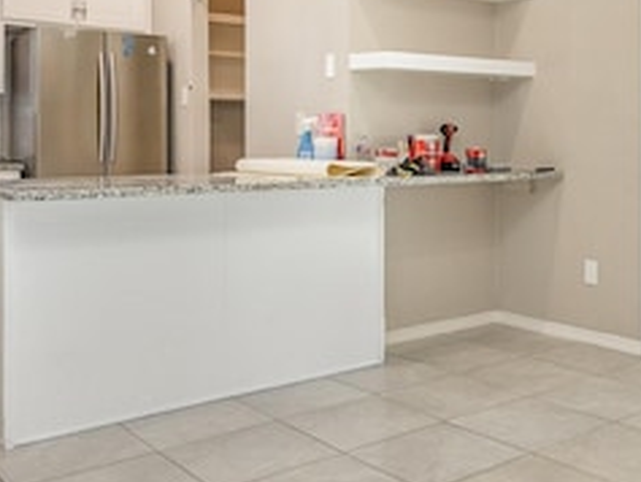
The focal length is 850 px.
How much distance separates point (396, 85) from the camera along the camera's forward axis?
14.5 ft

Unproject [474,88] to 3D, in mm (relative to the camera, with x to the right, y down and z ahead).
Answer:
(882, -870, 4709)

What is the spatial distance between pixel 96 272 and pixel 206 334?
0.53 meters

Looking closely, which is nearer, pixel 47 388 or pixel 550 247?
pixel 47 388

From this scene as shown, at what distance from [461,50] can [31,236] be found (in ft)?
8.03

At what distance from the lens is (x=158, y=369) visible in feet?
11.7

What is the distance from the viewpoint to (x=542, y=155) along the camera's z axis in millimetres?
4504

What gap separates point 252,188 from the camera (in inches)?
142

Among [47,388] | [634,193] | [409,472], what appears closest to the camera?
[409,472]

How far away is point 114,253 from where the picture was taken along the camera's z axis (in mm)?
3428

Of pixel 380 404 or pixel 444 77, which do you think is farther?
pixel 444 77

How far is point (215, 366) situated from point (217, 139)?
3049 millimetres

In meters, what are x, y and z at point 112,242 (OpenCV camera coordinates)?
(-0.75, -0.01, 3.42)

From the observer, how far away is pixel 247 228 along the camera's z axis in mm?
3714

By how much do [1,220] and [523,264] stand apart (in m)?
2.66

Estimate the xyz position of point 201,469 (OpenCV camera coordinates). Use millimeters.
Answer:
(-352, 723, 2966)

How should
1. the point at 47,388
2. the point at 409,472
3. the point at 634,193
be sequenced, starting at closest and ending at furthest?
the point at 409,472, the point at 47,388, the point at 634,193

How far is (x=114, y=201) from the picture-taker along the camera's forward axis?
340 cm

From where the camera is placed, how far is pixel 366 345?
4087mm

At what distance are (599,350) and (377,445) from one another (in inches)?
65.1

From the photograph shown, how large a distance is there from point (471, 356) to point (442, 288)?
568 mm

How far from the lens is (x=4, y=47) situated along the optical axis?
5.94 m

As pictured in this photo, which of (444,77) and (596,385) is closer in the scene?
(596,385)
